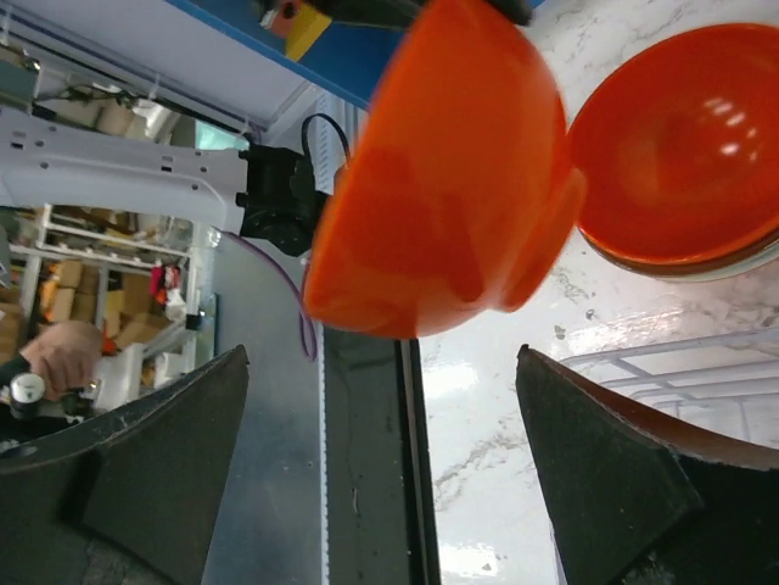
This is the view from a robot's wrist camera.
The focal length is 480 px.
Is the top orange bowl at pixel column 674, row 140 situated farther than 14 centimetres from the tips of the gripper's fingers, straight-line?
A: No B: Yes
B
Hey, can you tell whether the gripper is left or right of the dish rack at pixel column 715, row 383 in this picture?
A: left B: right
A
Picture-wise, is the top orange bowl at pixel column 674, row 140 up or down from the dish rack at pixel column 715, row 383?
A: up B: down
A
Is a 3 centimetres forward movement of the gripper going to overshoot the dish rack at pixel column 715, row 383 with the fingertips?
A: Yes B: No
B
